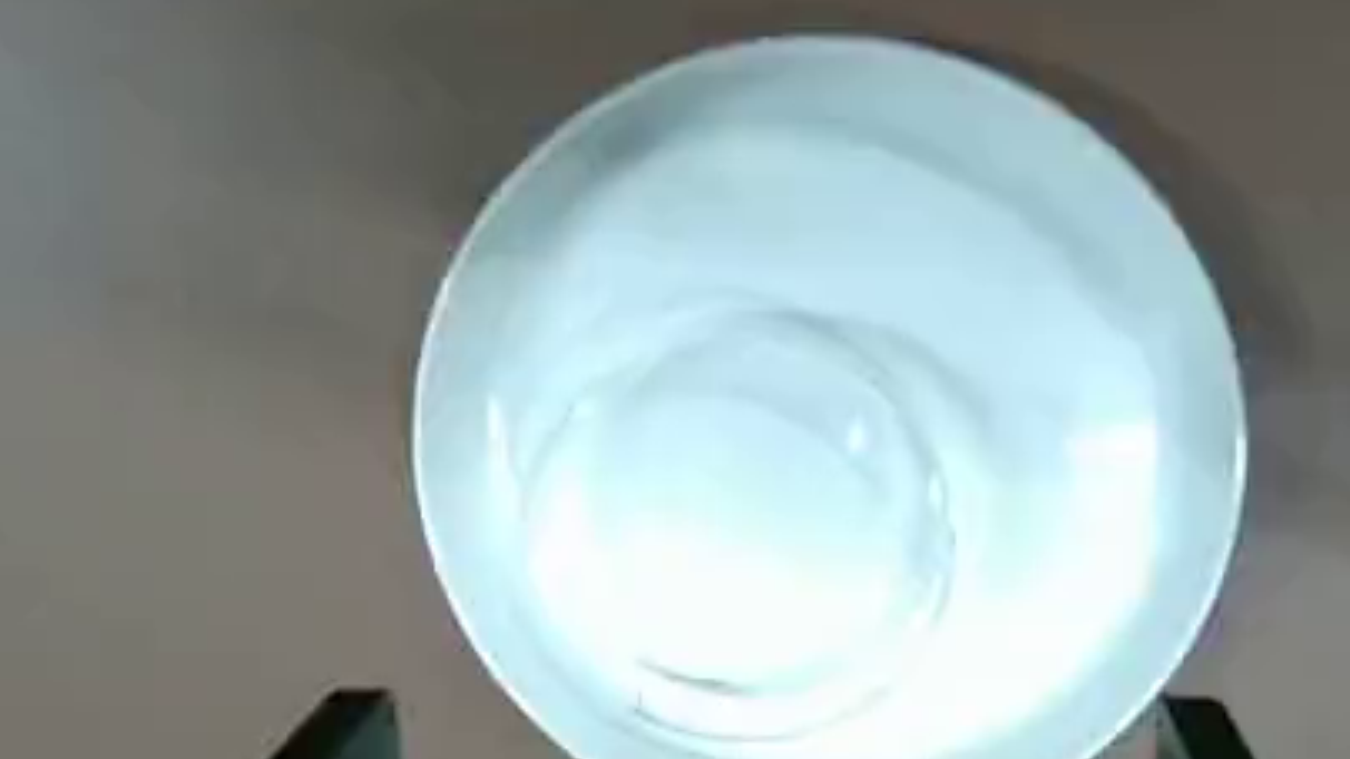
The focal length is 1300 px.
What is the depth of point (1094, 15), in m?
0.294
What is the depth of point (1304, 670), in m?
0.316
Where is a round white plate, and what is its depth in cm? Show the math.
Location: (830, 429)
Endpoints: (416, 439), (1241, 439)
Apparent size = 1241 − 416 = 825 px
Actual size ≈ 19.3 cm
Distance from the camera = focal length × actual size / apparent size = 1300 × 19.3 / 825 = 30.4 cm
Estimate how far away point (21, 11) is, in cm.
30.4
